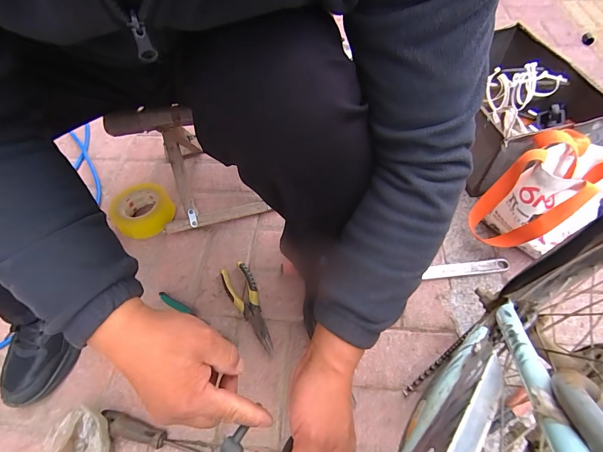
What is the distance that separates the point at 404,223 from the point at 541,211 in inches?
15.44

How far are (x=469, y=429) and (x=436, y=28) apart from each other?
0.905ft

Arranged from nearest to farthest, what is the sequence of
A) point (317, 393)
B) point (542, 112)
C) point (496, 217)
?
point (317, 393), point (496, 217), point (542, 112)

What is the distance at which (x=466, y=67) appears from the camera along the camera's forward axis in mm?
254

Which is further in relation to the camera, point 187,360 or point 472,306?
point 472,306

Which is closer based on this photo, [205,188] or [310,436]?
[310,436]

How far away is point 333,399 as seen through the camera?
0.30m

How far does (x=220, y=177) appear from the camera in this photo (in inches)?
32.57

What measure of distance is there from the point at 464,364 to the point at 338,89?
268 millimetres

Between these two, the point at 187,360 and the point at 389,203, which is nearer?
the point at 187,360

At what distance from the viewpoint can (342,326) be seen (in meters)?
0.32

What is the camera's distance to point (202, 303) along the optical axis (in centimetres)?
63.3

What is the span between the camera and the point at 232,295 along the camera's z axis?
62.4 cm

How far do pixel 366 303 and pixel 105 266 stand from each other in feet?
0.77

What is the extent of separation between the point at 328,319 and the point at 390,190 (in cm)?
14.2

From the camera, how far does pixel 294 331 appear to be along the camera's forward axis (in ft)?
1.96

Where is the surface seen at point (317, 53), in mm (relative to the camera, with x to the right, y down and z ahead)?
(11, -117, 222)

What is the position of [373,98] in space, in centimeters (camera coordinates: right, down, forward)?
(6.1, -10.7, 27.4)

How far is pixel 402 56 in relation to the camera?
0.24 metres

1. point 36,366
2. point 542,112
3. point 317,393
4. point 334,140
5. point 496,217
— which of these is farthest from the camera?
point 542,112

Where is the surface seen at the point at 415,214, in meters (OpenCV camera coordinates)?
(0.107, -0.011, 0.307)

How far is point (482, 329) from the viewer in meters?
0.34

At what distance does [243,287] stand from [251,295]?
42 millimetres
